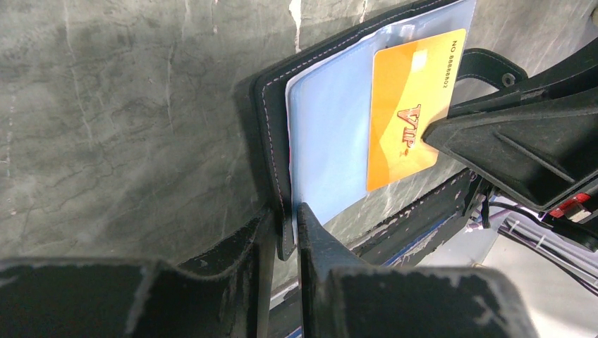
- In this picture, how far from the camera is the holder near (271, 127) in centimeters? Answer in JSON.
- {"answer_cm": 11.2}
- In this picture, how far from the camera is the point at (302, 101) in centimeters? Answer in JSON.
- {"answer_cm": 11.8}
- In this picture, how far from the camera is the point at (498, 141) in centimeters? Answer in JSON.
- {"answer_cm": 17.3}
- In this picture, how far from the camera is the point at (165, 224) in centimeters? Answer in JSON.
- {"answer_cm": 11.7}
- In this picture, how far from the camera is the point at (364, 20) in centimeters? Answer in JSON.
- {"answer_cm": 13.4}
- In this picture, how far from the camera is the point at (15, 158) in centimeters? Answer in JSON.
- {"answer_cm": 7.9}
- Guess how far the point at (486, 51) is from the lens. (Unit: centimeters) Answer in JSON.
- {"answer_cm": 19.0}
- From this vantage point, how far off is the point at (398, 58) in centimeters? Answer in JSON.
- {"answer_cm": 14.3}
